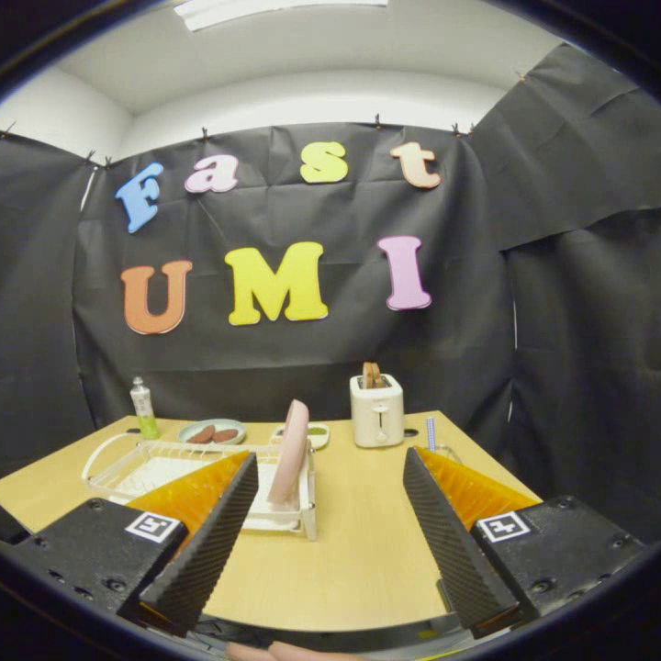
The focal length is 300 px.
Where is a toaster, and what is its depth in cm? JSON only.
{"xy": [376, 410], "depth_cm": 66.3}
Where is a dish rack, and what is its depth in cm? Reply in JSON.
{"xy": [180, 467], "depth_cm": 51.7}
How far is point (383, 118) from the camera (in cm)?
99.0
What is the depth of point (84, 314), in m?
0.888
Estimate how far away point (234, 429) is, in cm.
76.7
